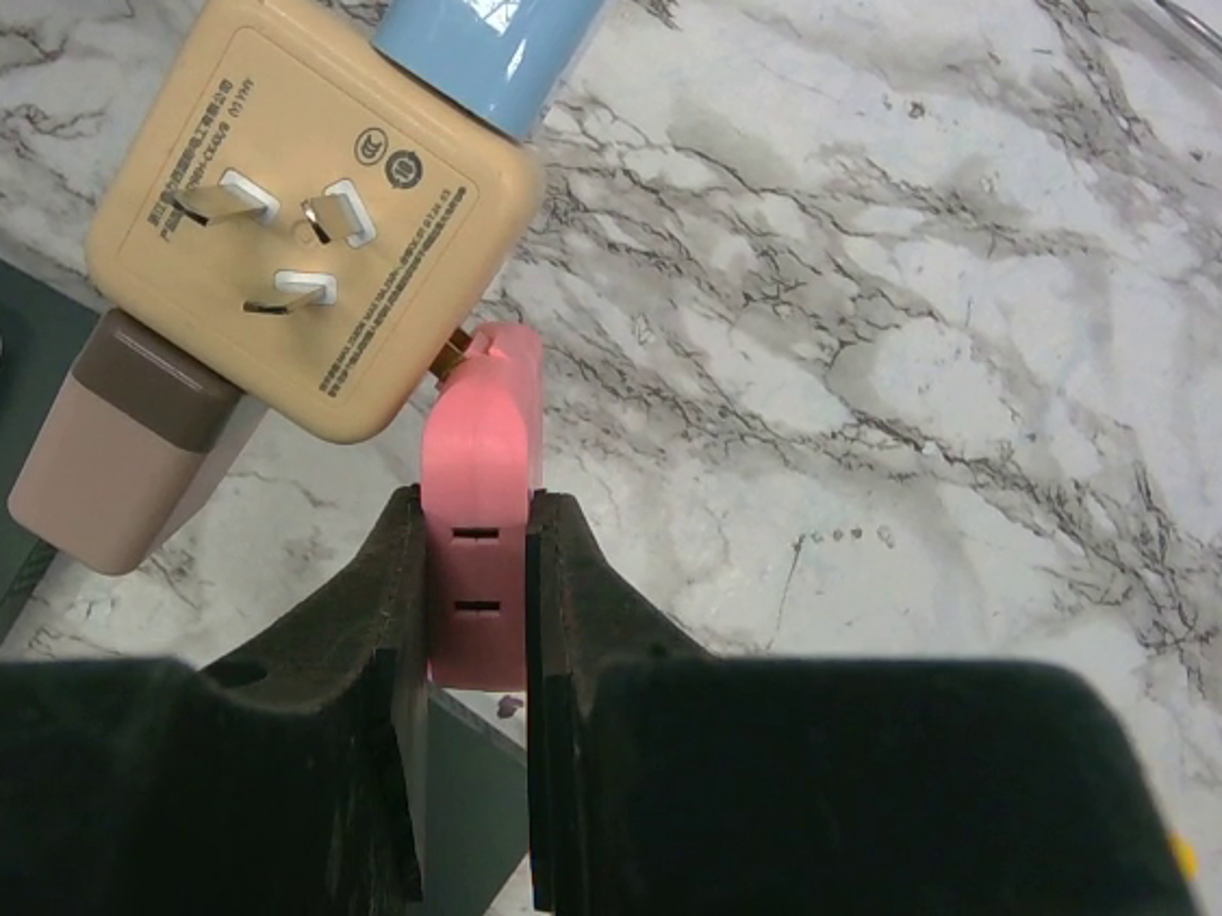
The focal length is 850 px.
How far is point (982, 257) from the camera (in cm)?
33.7
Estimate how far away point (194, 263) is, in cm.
13.0
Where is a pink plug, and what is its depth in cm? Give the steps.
Position in the image: (480, 448)
Opposite edges: (422, 506), (528, 506)
Apparent size = 528 - 422 = 106 px
True size: about 1.6 cm
Distance from the camera = focal length * true size / apparent size = 850 * 1.6 / 106 = 12.8 cm
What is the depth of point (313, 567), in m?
0.288
